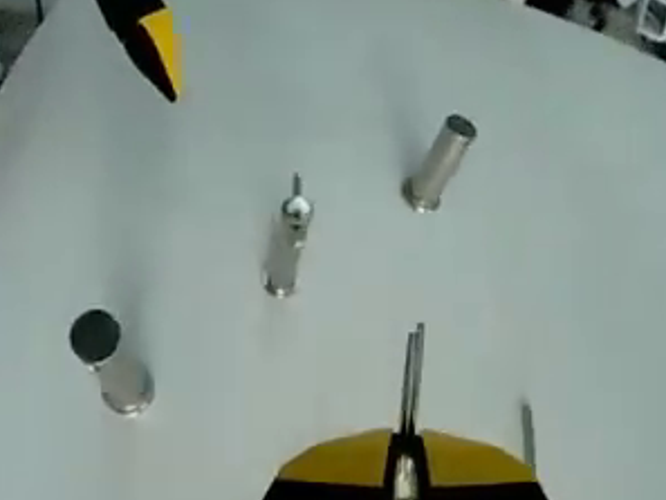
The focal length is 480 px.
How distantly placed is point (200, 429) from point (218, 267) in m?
0.084

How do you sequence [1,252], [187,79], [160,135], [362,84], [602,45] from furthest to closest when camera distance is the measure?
[602,45]
[362,84]
[187,79]
[160,135]
[1,252]

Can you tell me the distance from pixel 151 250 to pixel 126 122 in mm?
100

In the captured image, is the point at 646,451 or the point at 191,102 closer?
the point at 646,451

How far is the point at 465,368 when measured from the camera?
242 mm

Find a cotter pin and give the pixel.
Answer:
[413,373]

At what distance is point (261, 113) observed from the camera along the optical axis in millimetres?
312

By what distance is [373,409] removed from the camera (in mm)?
220

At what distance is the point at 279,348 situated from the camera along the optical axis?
0.227 m

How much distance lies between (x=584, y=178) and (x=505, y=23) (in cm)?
24.8

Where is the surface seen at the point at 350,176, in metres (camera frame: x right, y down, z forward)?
(0.011, -0.047, 0.299)

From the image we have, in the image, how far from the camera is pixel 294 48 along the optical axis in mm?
362

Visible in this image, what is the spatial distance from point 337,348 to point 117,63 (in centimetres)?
25.7

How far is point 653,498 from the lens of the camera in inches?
8.42

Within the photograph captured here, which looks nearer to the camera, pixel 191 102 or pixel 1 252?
pixel 1 252

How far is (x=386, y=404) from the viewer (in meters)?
0.223

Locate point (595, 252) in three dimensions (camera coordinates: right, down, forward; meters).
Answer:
(0.193, 0.003, 0.315)

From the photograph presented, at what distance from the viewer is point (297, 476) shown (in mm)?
90
